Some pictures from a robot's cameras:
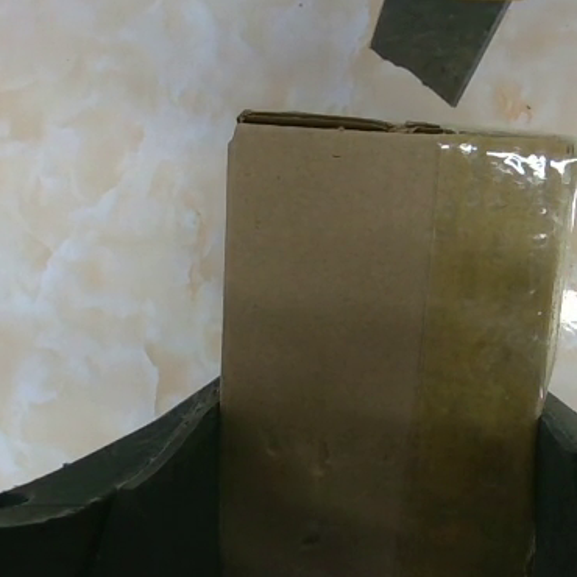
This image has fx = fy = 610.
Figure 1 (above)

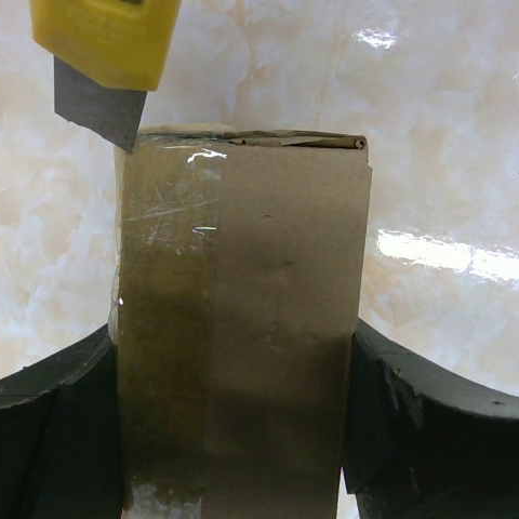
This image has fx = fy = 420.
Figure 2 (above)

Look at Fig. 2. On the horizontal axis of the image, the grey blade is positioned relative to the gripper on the left.
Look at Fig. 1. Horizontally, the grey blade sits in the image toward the right.
